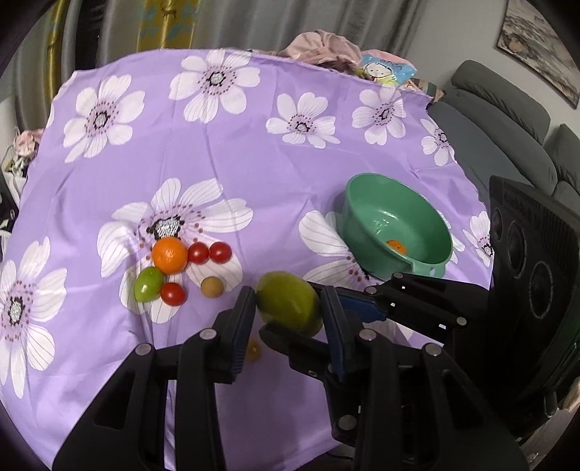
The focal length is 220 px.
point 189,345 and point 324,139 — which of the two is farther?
point 324,139

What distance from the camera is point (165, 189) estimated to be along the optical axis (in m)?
0.321

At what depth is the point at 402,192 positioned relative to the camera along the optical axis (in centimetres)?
37.6

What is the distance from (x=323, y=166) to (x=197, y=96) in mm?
371

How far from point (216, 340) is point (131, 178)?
39.0 centimetres

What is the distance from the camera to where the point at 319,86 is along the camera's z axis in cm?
55.6

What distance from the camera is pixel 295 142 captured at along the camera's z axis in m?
0.529

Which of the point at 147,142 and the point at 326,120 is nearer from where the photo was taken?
the point at 147,142

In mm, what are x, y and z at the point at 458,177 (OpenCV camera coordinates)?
(573, -202, 577)

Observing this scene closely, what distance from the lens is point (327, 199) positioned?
1.316ft

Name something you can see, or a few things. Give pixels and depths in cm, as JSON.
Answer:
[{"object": "cloth", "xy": [253, 152], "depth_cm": 45.5}, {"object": "green mango", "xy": [289, 301], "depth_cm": 13.5}]

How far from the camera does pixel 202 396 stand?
50 millimetres

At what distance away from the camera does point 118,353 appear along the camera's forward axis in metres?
0.147

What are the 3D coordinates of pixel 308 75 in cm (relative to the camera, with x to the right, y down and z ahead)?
(5.2, -47.4, 52.3)

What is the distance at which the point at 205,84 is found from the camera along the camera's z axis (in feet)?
1.444

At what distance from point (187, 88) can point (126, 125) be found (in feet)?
0.589

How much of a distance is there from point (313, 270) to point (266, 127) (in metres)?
0.442

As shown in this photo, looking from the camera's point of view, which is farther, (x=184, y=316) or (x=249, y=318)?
(x=184, y=316)
